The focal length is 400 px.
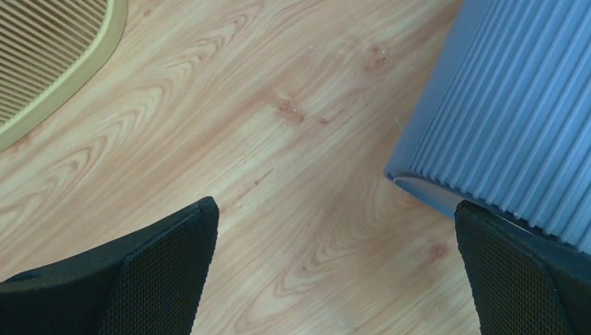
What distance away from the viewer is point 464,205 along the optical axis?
0.444 feet

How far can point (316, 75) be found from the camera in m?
0.346

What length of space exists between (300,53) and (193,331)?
25.0 cm

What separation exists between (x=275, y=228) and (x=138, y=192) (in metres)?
0.127

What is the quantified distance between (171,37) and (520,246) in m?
0.362

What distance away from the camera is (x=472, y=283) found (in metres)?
0.127

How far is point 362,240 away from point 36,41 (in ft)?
1.001

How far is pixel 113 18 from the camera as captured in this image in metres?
0.377

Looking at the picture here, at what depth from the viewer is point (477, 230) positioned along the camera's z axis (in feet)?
0.400

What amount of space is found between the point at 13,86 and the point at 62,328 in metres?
0.350

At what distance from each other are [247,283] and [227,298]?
0.021 m

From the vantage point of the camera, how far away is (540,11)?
0.121 m

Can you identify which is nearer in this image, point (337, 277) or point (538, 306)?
point (538, 306)

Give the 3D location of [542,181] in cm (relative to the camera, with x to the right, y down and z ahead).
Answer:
(7.3, 0.4, 11.0)

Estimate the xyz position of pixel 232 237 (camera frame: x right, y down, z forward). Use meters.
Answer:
(-0.051, 0.058, 0.339)

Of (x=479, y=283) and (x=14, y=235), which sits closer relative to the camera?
(x=479, y=283)

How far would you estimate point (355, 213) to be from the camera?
0.322 metres

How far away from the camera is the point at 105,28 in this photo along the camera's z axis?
37.2 cm

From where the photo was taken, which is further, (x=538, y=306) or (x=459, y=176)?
(x=459, y=176)

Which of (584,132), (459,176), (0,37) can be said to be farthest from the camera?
(0,37)

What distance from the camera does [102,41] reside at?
0.374 metres

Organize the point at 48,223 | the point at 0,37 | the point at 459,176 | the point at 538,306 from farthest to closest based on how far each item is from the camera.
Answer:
1. the point at 48,223
2. the point at 0,37
3. the point at 459,176
4. the point at 538,306

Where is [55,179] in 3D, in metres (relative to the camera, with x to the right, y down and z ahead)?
(-0.216, 0.011, 0.381)
